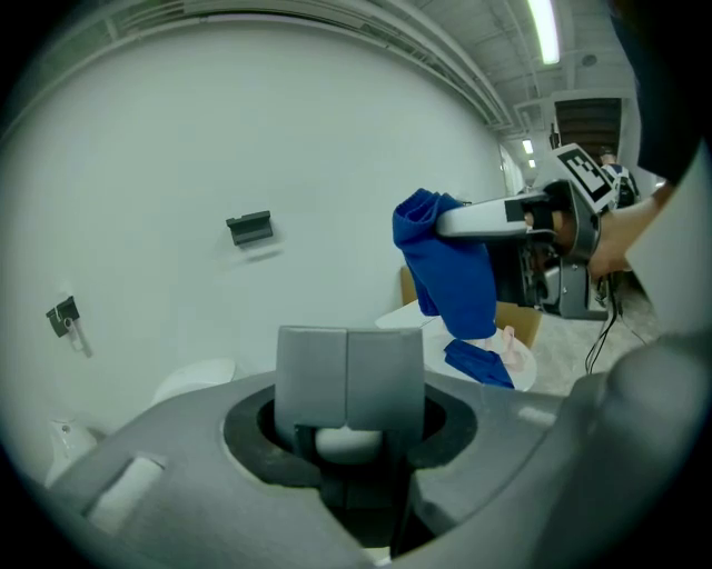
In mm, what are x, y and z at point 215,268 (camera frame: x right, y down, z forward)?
(-564, -53, 585)

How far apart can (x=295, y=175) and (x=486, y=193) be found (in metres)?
2.593

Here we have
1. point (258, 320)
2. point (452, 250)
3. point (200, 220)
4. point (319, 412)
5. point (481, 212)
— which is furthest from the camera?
point (258, 320)

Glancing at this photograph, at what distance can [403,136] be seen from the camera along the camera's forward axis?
95.1 centimetres

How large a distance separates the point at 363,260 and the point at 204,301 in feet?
2.668

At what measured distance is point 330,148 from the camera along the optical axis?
73.4 centimetres

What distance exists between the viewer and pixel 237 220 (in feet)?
1.751

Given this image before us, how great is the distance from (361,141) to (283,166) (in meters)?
0.491

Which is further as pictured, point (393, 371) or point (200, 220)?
point (200, 220)

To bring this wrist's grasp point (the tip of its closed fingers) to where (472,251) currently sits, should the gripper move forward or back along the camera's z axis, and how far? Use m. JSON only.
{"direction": "forward", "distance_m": 0.028}

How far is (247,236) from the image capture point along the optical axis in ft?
1.896

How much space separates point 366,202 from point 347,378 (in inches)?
38.18

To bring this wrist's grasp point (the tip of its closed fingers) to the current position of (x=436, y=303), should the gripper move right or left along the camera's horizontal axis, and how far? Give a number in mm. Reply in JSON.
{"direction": "right", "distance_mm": 81}

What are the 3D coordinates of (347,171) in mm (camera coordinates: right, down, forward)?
(-20, -587, 807)

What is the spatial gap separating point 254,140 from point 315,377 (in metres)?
0.923

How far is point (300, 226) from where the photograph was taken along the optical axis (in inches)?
29.26

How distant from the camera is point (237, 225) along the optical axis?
549 mm

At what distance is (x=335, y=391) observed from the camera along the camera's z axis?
2.46 inches

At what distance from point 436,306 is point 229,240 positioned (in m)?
0.760

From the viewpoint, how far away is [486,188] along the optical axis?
184.4cm

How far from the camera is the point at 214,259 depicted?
0.578m

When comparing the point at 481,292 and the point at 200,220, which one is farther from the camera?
the point at 200,220

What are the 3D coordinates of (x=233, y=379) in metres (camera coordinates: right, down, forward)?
(-0.394, 0.329, 0.445)

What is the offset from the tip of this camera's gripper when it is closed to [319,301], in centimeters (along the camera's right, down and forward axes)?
(-17.2, 5.4, 75.0)

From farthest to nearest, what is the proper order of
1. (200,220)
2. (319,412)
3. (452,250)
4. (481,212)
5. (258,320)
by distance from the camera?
1. (258,320)
2. (200,220)
3. (452,250)
4. (481,212)
5. (319,412)

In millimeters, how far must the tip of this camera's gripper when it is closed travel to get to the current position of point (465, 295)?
118

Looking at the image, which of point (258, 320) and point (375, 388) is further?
point (258, 320)
